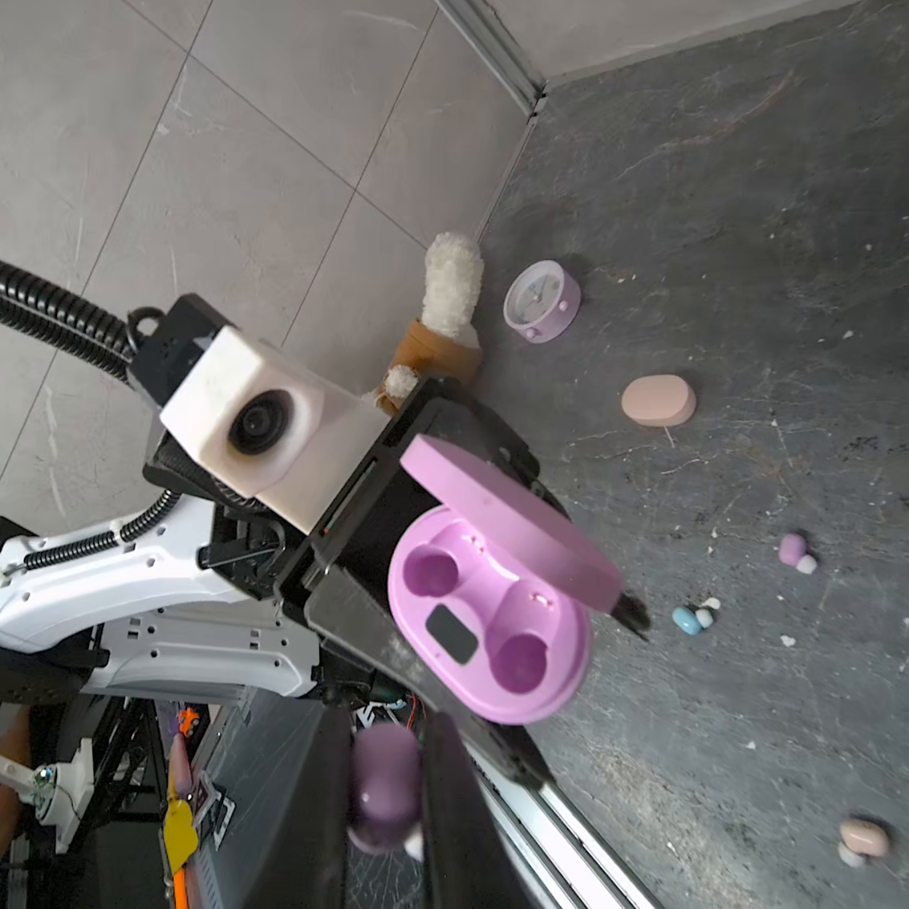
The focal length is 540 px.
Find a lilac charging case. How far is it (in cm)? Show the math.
Position in the image: (502, 670)
Edges: (406, 531), (588, 665)
Span in pixels = √((588 − 406)² + (665 − 531)²) = 226 px
Real span ≈ 5.7 cm
Depth = focal length × real span ÷ span in pixels = 540 × 5.7 ÷ 226 = 13.6 cm
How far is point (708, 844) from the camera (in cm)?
37.1
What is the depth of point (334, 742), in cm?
8.2
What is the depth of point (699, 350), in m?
0.493
